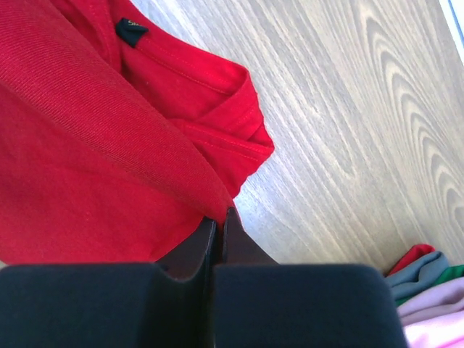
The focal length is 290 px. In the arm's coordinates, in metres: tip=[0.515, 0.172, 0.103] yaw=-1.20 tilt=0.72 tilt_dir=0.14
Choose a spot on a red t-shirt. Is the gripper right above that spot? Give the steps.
Red t-shirt: at (127, 143)
Where the gripper would land: (206, 182)
Offset right in the image ~ -0.041 m
Offset up in the image ~ 0.038 m
Image right, in the arm's axes = (cos(yaw), sin(yaw)) = (cos(-1.20), sin(-1.20)) = (0.362, -0.932)
Image up, in the arm's axes = (-sin(yaw), cos(yaw)) = (0.932, 0.362)
Move = offset right * image right + offset up * image up = -0.041 * (0.362, -0.932) + 0.038 * (0.932, 0.362) = (0.021, 0.052) m
New position = tip + move = (0.515, 0.172) + (0.021, 0.052) = (0.536, 0.224) m
Length of the move = sqrt(0.021**2 + 0.052**2) = 0.056 m
Lined up (within 0.02 m)? 0.056 >= 0.02, so no
